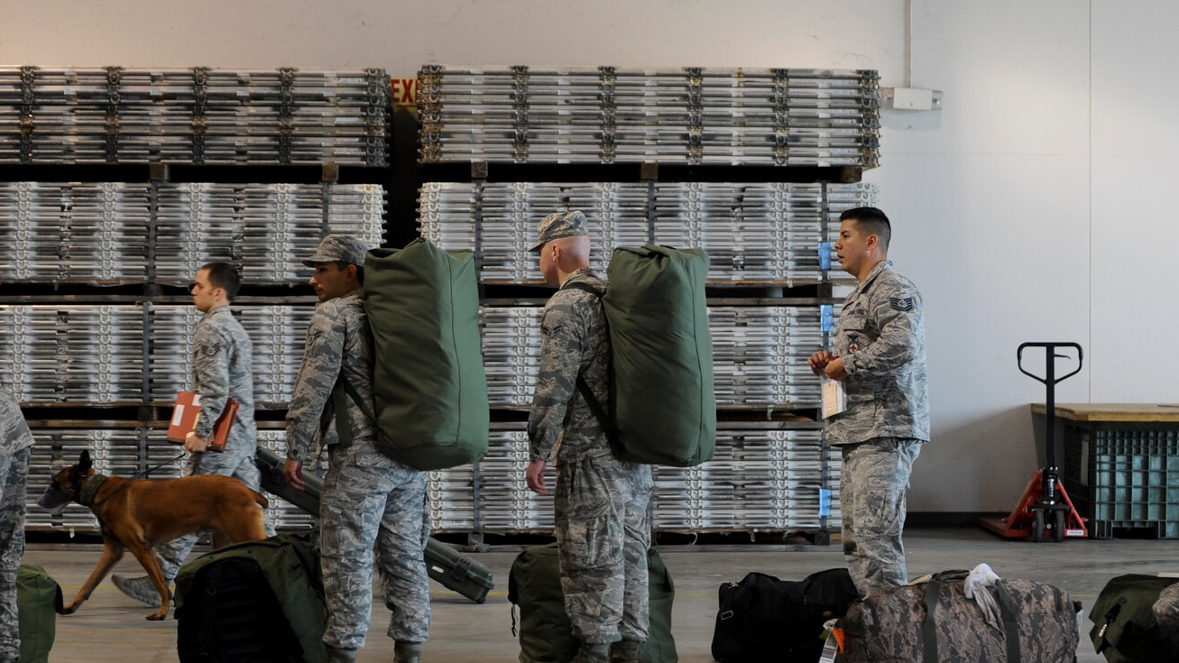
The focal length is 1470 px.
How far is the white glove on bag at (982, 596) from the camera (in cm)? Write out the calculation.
Edge pixels: (987, 563), (991, 625)
True size ≈ 27.0 cm
Size in pixels = √((991 - 987)² + (625 - 563)²) = 62 px
Depth = focal length · true size / size in pixels = 1470 · 27.0 / 62 = 640.2 cm
